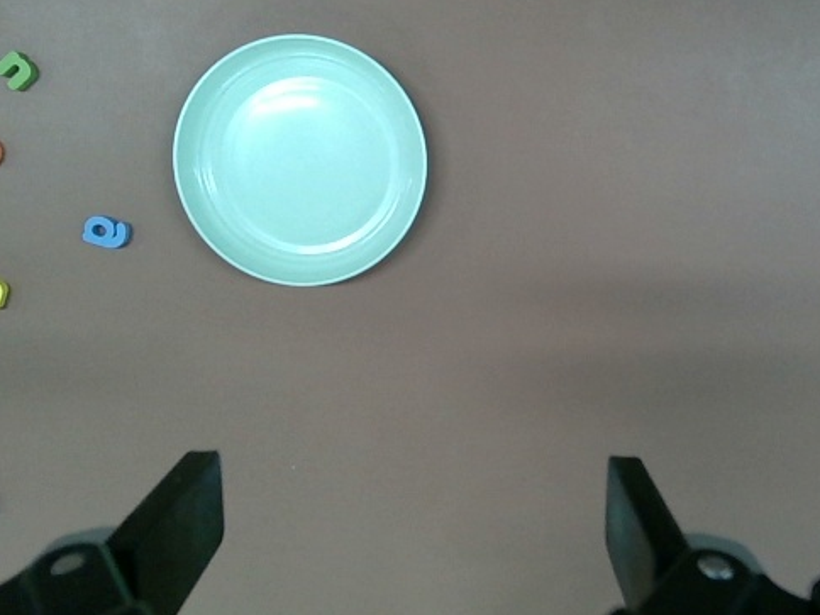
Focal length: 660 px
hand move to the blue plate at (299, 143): 4.7 in to the left, 3.5 in up, 15.2 in forward
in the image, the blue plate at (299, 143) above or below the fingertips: above
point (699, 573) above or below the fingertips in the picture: below
